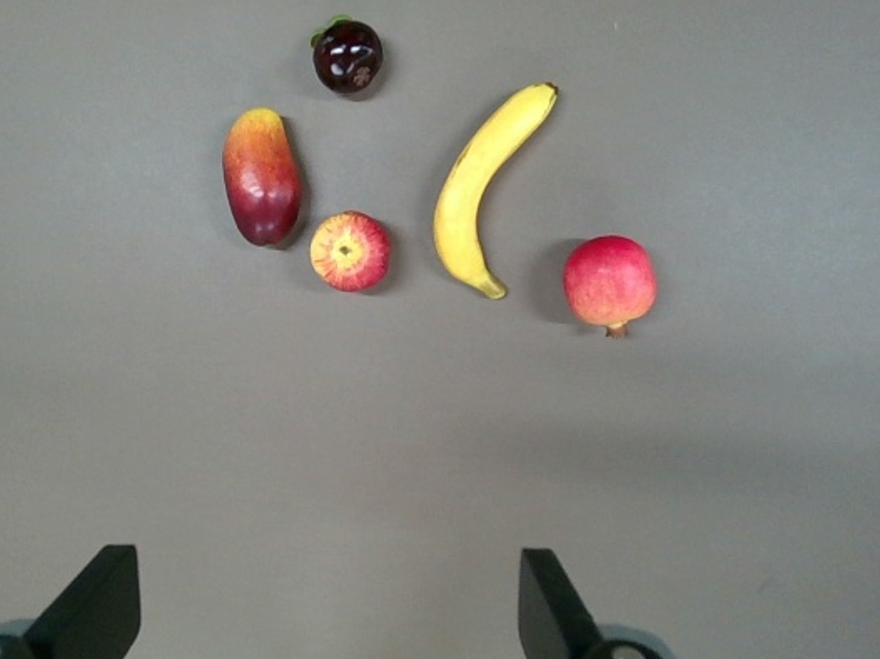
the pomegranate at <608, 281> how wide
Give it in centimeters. Looks like 7.8 cm.
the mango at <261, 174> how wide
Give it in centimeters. Looks like 6.7 cm.
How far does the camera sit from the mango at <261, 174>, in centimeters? 56.6 cm, roughly.
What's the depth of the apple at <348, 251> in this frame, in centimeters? Roughly 55.8 cm.
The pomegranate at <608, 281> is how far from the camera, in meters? That's 0.526 m.
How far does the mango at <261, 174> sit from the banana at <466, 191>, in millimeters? It comes to 179 mm.
